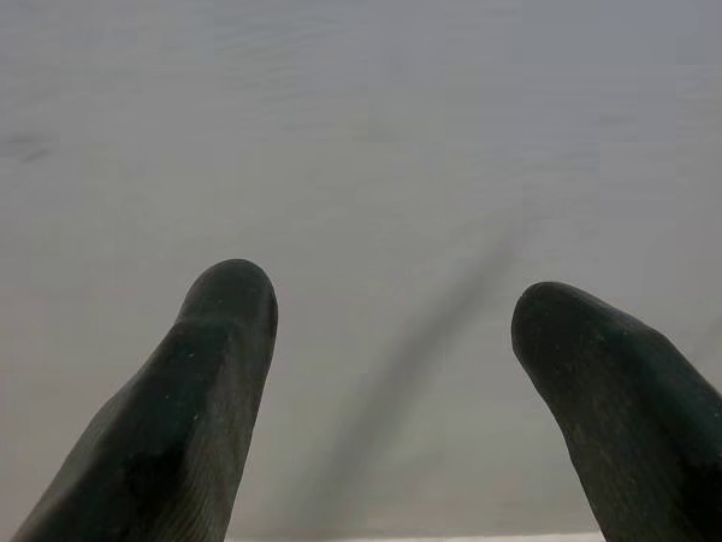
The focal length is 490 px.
* **the surface at 303,117 depth value:** 25.1cm.
* **measured depth of the surface at 218,75:** 23.4cm.
* **the surface at 76,174 z distance from camera:** 26.5cm.
* **viewer distance to the surface at 424,298:** 34.4cm.
* **camera-to-surface at 224,310 distance:** 7.8cm.
* **line length the surface at 218,75 to the surface at 166,348:** 19.9cm.
* **distance the surface at 424,298 to the surface at 76,174:** 22.4cm.
* **more distant: the surface at 435,346 or the surface at 166,348:** The surface at 435,346.
